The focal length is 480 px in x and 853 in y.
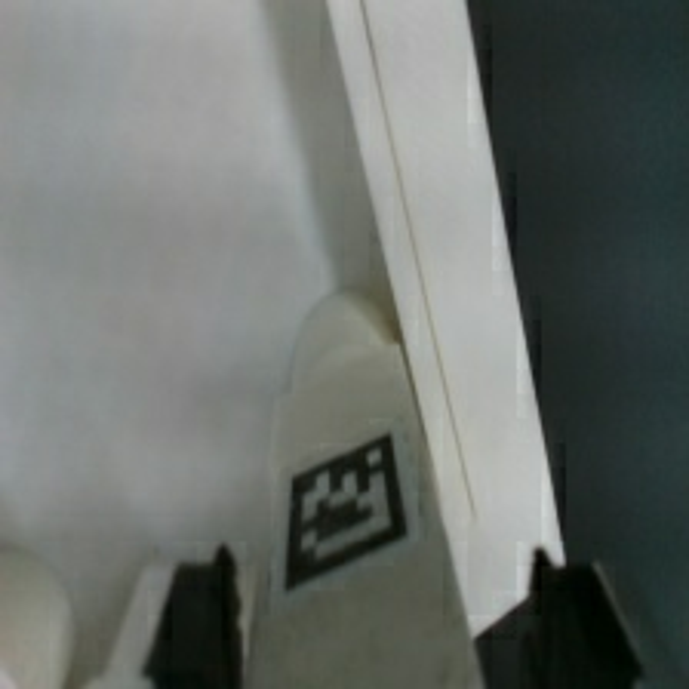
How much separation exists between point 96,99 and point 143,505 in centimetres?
6.7

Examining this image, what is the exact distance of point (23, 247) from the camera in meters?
0.132

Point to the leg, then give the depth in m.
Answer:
(355,462), 0.091 m

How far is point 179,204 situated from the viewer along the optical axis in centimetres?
13.3

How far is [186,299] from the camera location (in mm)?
138

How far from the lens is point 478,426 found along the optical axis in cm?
12.4

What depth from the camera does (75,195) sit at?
0.429 ft

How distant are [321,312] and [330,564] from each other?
0.064 meters

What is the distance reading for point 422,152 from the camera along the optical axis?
0.110m

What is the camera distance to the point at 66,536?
0.149m

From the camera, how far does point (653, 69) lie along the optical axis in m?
0.138

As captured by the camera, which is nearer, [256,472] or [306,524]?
[306,524]

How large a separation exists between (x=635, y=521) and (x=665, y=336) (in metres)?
0.038

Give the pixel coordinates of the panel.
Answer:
[155, 278]

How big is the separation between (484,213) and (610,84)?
55 mm

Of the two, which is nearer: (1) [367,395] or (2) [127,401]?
(1) [367,395]

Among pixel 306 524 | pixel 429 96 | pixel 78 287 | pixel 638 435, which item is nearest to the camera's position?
pixel 306 524

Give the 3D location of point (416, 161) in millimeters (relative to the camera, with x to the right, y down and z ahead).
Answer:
(15, -23, 110)

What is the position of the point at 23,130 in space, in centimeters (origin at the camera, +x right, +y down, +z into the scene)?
(-8.5, -3.1, 12.7)
